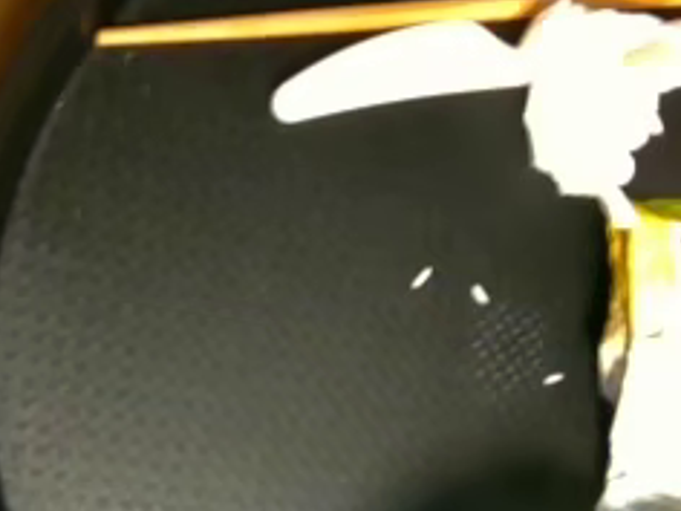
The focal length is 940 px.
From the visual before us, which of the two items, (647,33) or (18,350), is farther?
(647,33)

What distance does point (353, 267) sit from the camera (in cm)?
29.9

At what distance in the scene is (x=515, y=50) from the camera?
31.0 centimetres

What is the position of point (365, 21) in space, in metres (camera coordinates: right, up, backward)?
(0.007, 0.073, -0.296)

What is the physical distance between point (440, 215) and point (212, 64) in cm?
8.8

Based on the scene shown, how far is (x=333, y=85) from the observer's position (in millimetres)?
291

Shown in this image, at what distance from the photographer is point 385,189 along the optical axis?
302 mm

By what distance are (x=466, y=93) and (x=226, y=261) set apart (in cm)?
9.7

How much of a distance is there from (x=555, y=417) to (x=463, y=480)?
3.9 centimetres

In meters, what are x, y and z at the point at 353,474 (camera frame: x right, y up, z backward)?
(0.004, -0.070, -0.299)

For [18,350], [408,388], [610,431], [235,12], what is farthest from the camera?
[610,431]

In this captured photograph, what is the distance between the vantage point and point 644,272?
0.31 meters

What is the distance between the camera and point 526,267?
31.9 cm

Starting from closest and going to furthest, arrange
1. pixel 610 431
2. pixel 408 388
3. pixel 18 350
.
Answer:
pixel 18 350 < pixel 408 388 < pixel 610 431

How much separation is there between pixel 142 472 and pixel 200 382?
32 mm

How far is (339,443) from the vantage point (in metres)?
0.30

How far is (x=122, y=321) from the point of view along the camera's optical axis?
27.5cm

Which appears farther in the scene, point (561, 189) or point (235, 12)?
point (561, 189)

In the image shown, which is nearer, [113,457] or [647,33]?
[113,457]

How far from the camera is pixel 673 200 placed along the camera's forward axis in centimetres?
33.7

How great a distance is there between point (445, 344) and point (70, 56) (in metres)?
0.15

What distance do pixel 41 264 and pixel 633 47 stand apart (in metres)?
0.19

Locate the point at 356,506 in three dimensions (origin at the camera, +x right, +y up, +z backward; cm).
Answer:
(0.5, -8.0, -29.9)
